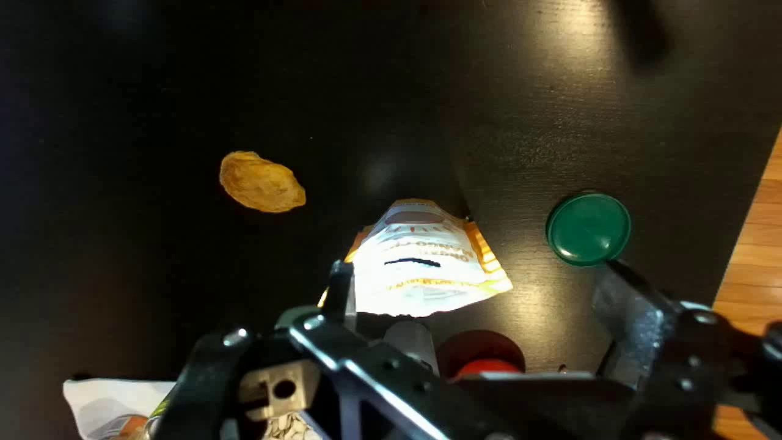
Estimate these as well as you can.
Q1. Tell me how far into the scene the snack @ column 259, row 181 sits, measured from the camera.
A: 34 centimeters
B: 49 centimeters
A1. B

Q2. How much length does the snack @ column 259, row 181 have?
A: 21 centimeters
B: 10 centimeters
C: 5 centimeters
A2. B

